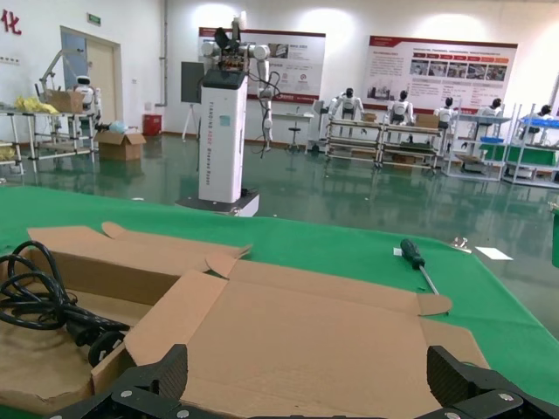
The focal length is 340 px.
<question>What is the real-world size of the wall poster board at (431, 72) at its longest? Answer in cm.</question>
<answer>241.7 centimetres.</answer>
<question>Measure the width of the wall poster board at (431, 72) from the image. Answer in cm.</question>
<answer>114.2 centimetres.</answer>
